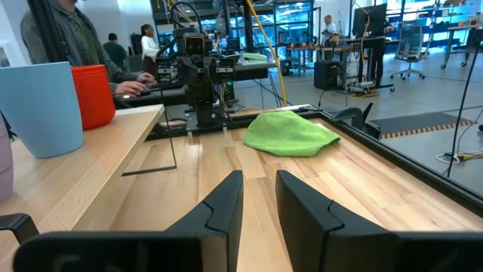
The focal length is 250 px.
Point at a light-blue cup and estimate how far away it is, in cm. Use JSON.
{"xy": [39, 104], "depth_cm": 25.6}
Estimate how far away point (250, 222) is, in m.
0.366
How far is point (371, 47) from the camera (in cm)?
379.8
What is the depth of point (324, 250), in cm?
6.3
